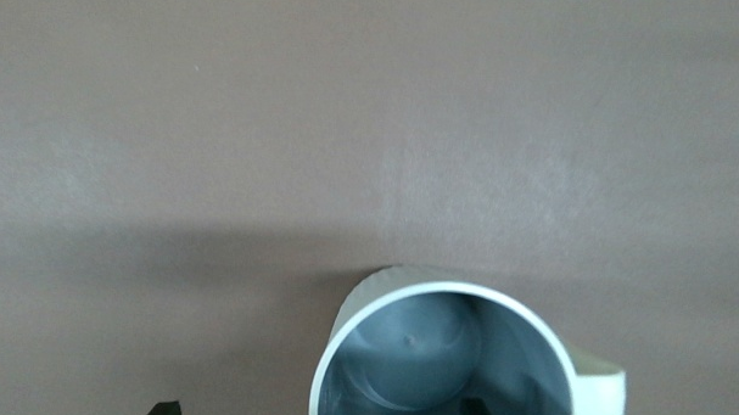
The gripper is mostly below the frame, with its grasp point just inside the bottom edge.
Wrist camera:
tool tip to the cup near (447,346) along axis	6.5 centimeters
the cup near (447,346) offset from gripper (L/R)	5.8 centimeters right
